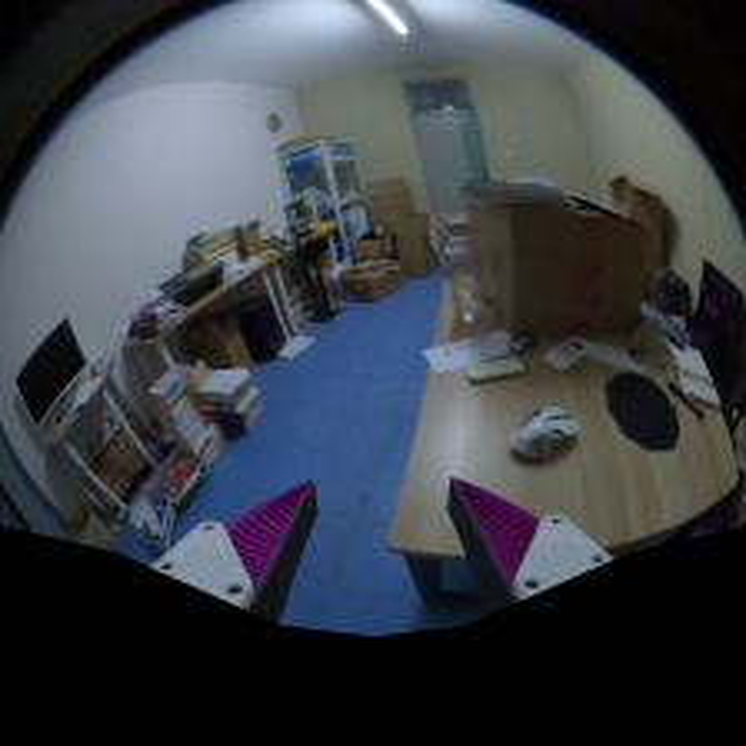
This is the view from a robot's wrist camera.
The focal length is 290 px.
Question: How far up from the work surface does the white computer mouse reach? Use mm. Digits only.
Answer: 46

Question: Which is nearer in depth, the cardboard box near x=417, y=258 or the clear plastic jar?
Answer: clear plastic jar

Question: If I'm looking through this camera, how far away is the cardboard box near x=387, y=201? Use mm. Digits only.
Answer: 2869

